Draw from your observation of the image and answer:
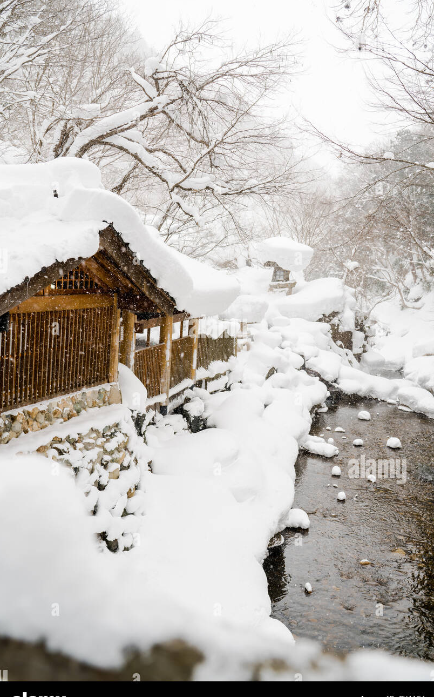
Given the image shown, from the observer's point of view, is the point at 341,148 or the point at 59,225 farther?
the point at 341,148

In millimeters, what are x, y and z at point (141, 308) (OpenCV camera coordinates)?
(-1328, -692, 7367)

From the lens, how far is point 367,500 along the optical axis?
10427 mm

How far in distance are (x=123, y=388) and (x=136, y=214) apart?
3.15 metres

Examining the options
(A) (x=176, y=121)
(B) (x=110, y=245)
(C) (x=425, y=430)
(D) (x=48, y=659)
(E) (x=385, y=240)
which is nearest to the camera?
(D) (x=48, y=659)

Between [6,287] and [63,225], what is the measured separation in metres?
1.26

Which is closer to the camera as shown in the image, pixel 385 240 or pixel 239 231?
pixel 239 231

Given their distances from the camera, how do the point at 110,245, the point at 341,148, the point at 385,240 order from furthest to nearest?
the point at 385,240 > the point at 341,148 > the point at 110,245

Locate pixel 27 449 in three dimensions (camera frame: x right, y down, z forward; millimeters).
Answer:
(-2245, 1199, 4959)

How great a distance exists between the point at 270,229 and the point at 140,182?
2090 cm

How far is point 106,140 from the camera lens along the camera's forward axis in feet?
30.8

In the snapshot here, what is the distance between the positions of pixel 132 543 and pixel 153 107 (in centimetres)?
851

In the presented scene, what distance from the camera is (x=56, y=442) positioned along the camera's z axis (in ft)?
17.8

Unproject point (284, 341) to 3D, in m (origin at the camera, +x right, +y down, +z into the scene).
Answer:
(3.20, -0.34, 19.98)

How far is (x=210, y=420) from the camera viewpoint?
35.9 feet

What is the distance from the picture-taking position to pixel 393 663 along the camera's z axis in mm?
1922

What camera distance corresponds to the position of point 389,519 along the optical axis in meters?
9.67

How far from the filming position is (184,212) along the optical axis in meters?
10.2

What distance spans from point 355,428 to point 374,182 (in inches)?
407

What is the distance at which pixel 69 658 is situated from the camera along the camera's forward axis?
165 cm

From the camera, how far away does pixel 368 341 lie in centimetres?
2732

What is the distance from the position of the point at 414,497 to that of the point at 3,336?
10283mm

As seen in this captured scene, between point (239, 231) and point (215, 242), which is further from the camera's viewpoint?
point (215, 242)
